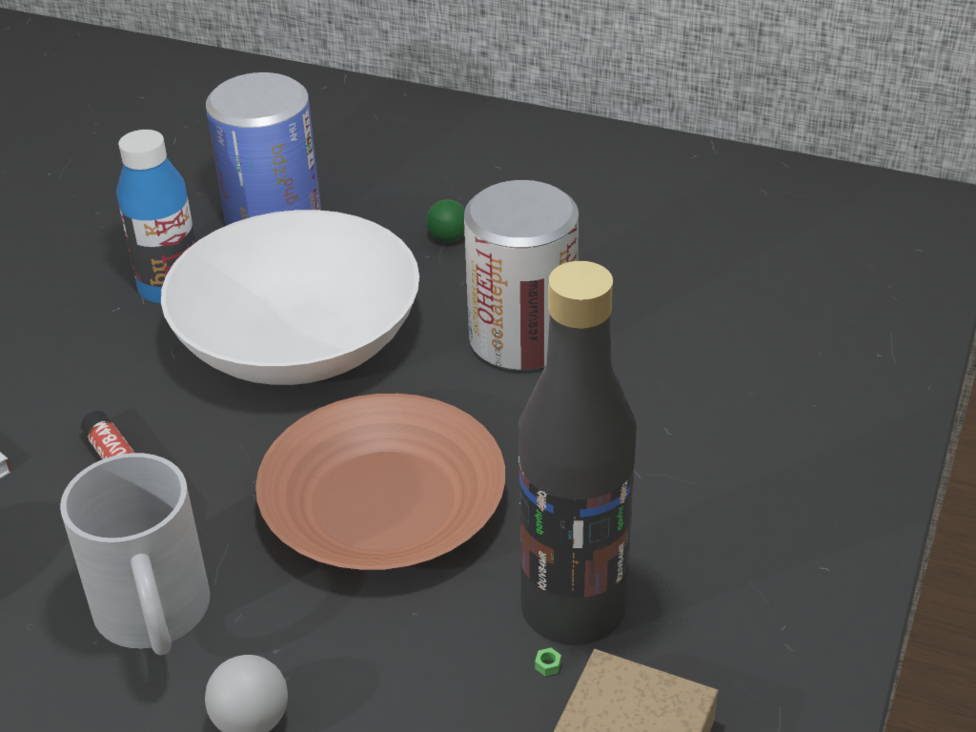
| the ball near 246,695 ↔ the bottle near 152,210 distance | 0.394m |
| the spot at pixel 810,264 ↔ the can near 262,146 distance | 0.407m |
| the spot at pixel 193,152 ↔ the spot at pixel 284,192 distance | 0.170m |
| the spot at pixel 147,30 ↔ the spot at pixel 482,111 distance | 0.348m |
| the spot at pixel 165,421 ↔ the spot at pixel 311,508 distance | 0.135m |
